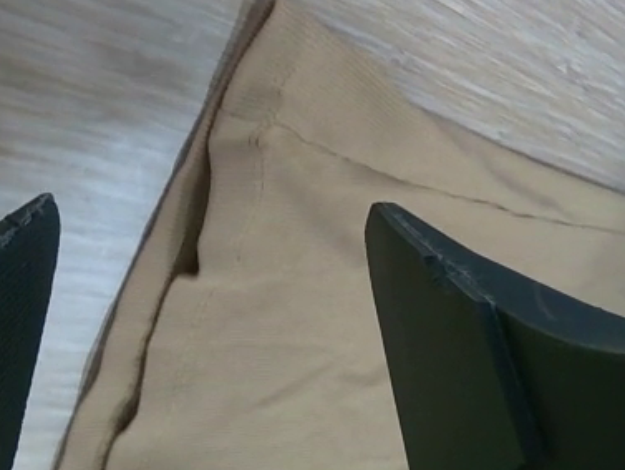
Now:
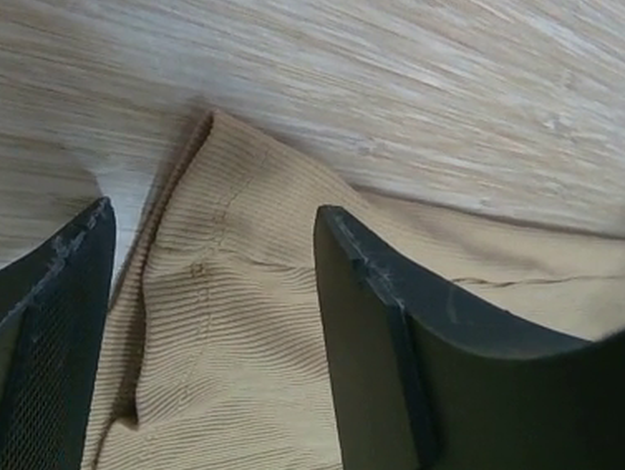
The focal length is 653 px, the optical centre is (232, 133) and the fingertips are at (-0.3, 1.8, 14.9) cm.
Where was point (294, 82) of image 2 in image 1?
out of view
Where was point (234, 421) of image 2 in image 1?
[277, 304]
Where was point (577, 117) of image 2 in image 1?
[588, 65]
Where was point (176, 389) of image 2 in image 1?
[232, 249]
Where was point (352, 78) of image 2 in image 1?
out of view
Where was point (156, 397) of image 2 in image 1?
[215, 251]
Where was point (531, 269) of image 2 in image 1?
[548, 207]
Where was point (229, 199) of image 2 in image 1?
[284, 79]
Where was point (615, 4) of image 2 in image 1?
out of view
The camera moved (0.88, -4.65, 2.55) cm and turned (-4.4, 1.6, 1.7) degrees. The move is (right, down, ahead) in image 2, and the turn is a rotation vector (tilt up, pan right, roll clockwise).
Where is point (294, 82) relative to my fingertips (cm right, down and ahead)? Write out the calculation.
Match in image 1: out of view, so can't triangulate
Depth by eye ≈ 16.7 cm
Right of the camera = (x - centre x) * depth / focal length = (294 - 232) * 16.7 / 653 = 1.6 cm
Down from the camera = (y - centre y) * depth / focal length = (82 - 133) * 16.7 / 653 = -1.3 cm
From the fingertips = (right, down, depth) - fingertips = (1.6, -1.3, 16.7) - (-0.3, 1.8, 14.9) = (1.9, -3.1, 1.8) cm
Is that point where the fingertips would close? no
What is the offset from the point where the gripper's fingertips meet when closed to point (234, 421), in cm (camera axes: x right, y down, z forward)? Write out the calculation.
Match in image 1: (277, 304)
Lens distortion: small
With the camera's turn undone = (277, 304) rotated by (4.4, -1.6, -1.7) degrees = (262, 250)
Disparity in y = 250 - 421 = -171 px
Pixels from centre = 250 - 133 = 117 px
Depth = (focal length * move down - pixels from centre * move ahead) / disparity = (653 * (-4.65) - 117 * 2.55) / (-171) = (-3036.45 - 298.35) / (-171) = -3334.8 / (-171) = 19.5 cm
Right of the camera = (x - centre x) * depth / focal length = (234 - 232) * 19.5 / 653 = 0.1 cm
Down from the camera = (y - centre y) * depth / focal length = (421 - 133) * 19.5 / 653 = 8.6 cm
From the fingertips = (right, down, depth) - fingertips = (0.1, 8.6, 19.5) - (-0.3, 1.8, 14.9) = (0.4, 6.8, 4.6) cm
Is that point where the fingertips would close? no
